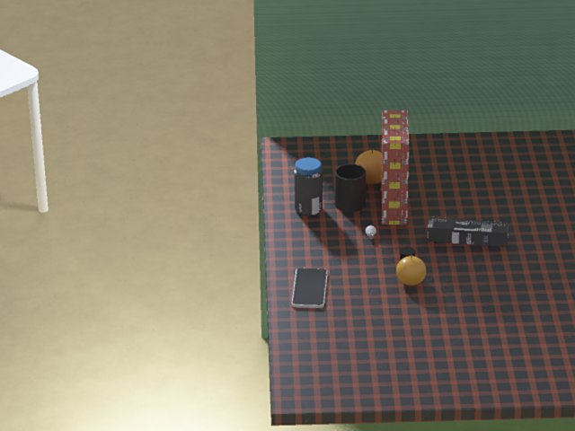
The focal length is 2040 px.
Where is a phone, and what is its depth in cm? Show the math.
Location: (309, 288)
Edge pixels: (294, 286), (325, 289)
Size in the image = √((325 - 294)² + (289 - 286)²) = 31 px
True size ≈ 7.0 cm
Distance from the camera = focal length × true size / size in the image = 2040 × 7.0 / 31 = 460.6 cm
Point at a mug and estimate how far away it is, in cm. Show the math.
Location: (349, 188)
Edge pixels: (350, 164), (350, 212)
Size in the image = 212 - 164 = 48 px
True size ≈ 11.4 cm
Distance from the camera = focal length × true size / size in the image = 2040 × 11.4 / 48 = 484.5 cm
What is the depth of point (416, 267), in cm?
446.3
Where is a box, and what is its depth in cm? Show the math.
Location: (467, 232)
Edge pixels: (428, 229), (508, 234)
Size in the image = √((508 - 428)² + (234 - 229)²) = 80 px
True size ≈ 18.1 cm
Distance from the camera = focal length × true size / size in the image = 2040 × 18.1 / 80 = 461.6 cm
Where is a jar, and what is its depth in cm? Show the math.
Location: (308, 187)
Edge pixels: (308, 158), (308, 215)
Size in the image = 215 - 158 = 57 px
True size ≈ 13.3 cm
Distance from the camera = focal length × true size / size in the image = 2040 × 13.3 / 57 = 476.0 cm
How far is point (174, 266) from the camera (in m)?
5.761
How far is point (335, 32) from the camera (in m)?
4.985
